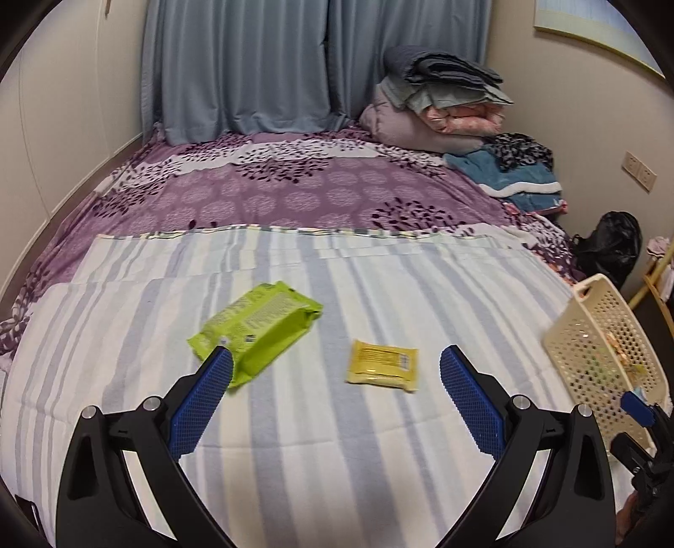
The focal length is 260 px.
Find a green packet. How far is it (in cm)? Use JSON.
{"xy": [260, 324], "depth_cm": 26.1}
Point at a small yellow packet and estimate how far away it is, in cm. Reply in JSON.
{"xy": [382, 366], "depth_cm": 26.1}
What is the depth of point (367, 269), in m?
0.407
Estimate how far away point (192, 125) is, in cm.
94.4
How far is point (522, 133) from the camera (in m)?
0.945
